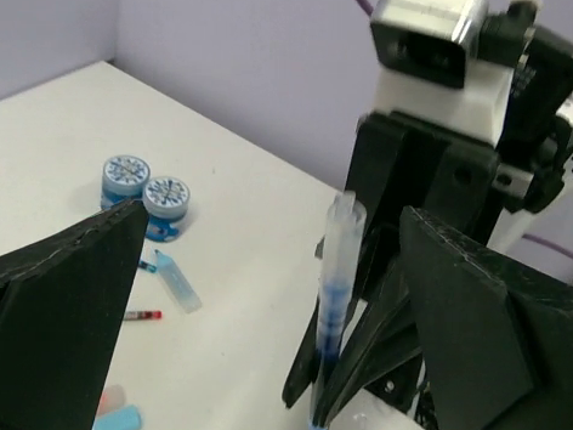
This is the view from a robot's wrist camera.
measured fingertip distance to the light-blue eraser @ (117, 424): 0.432 meters
